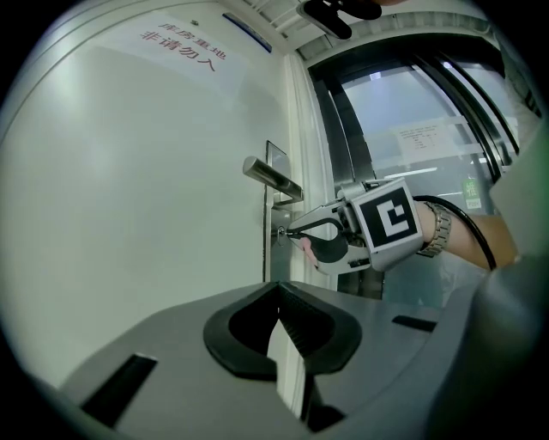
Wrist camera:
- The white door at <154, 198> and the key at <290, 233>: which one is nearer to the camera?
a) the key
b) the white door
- b
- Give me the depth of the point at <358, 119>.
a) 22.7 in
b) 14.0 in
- a
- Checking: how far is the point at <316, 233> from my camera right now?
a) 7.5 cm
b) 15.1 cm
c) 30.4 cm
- c
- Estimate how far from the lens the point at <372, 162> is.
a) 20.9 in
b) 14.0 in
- a
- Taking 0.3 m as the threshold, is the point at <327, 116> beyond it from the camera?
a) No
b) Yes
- b
